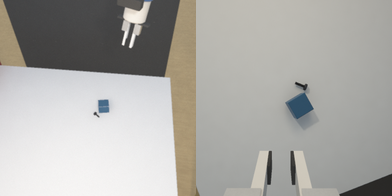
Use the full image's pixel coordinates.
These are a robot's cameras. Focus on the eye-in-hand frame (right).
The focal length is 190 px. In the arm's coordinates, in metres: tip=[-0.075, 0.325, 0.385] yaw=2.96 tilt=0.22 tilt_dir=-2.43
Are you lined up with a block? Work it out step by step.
Block: pixel (299, 105)
Going straight down, the gripper lands at: (262, 117)
Offset right in the picture: about 0.074 m
Offset up in the picture: about 0.027 m
Picture right, in the arm's axes = (cos(yaw), sin(yaw)) = (cos(2.96), sin(2.96)) = (-0.984, 0.181)
Picture up, in the arm's axes = (-sin(yaw), cos(yaw)) = (-0.181, -0.984)
Move = offset right * picture right + offset up * picture up = 0.074 * (-0.984, 0.181) + 0.027 * (-0.181, -0.984) = (-0.078, -0.013) m
New position = tip + move = (-0.075, 0.325) + (-0.078, -0.013) = (-0.153, 0.312) m
Distance to move = sqrt((-0.078)^2 + (-0.013)^2) = 0.079 m
Lined up (within 0.02 m)? 0.079 >= 0.02, so no
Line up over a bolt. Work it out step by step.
Bolt: pixel (302, 85)
Going straight down, the gripper lands at: (262, 117)
Offset right in the picture: about 0.086 m
Offset up in the picture: about 0.069 m
Picture right, in the arm's axes = (cos(yaw), sin(yaw)) = (cos(2.96), sin(2.96)) = (-0.984, 0.181)
Picture up, in the arm's axes = (-sin(yaw), cos(yaw)) = (-0.181, -0.984)
Move = offset right * picture right + offset up * picture up = 0.086 * (-0.984, 0.181) + 0.069 * (-0.181, -0.984) = (-0.097, -0.052) m
New position = tip + move = (-0.075, 0.325) + (-0.097, -0.052) = (-0.172, 0.273) m
Distance to move = sqrt((-0.097)^2 + (-0.052)^2) = 0.110 m
Lined up before moving (within 0.02 m)? 0.110 >= 0.02, so no
